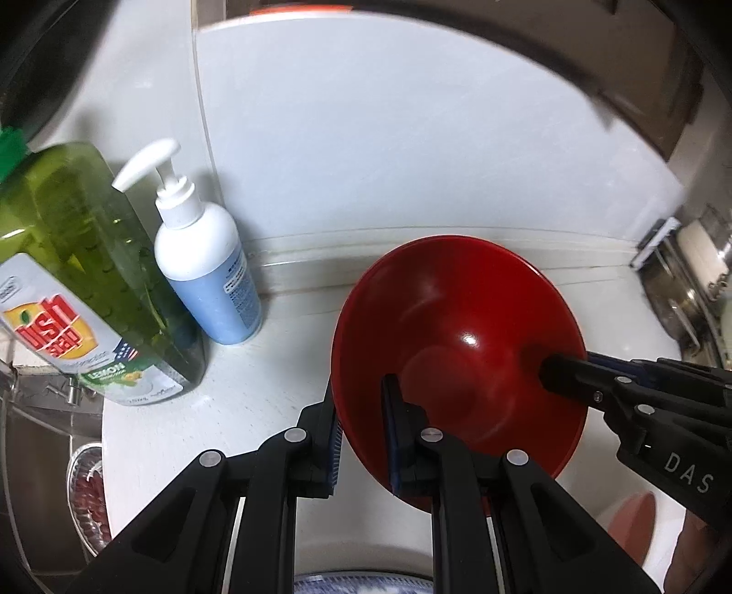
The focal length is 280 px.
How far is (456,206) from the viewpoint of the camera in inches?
9.59

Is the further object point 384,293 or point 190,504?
point 384,293

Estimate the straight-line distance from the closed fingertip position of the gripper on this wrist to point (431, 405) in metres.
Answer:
0.044

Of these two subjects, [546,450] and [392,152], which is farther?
[392,152]

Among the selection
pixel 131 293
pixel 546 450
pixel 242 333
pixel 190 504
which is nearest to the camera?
pixel 190 504

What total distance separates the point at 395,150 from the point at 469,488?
208mm

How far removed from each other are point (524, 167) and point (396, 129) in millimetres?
135

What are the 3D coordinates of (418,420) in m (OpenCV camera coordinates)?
(0.019, 0.037, 0.088)

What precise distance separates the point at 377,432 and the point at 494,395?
0.075 meters

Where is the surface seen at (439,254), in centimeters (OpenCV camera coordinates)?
(3.7, -2.7, 13.0)

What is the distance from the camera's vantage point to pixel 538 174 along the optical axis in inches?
8.52

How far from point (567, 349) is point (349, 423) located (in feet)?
0.369

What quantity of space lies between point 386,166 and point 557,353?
0.573ft

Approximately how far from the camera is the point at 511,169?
21.0 cm

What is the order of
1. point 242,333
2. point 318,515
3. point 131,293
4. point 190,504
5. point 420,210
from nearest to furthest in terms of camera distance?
point 190,504
point 131,293
point 318,515
point 242,333
point 420,210

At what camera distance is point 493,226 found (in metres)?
0.276

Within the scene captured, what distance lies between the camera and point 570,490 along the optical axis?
184 mm

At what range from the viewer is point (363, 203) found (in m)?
0.224

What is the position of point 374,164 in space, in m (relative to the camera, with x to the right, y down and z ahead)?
(0.009, -0.111, 0.193)

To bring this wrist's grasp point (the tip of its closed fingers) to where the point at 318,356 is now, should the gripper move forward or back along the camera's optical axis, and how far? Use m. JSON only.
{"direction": "forward", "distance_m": 0.115}

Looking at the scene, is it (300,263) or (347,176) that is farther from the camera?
(300,263)

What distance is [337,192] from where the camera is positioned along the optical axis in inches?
8.23

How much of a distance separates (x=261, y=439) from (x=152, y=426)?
110 millimetres

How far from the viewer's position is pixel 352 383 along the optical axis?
11.0 centimetres

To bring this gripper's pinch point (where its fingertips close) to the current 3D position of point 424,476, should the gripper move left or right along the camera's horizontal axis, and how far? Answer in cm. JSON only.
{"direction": "right", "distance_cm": 1.7}

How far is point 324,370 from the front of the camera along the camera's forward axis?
0.785 ft

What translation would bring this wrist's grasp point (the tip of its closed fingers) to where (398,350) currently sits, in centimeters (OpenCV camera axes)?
(1.9, -1.4, 1.6)
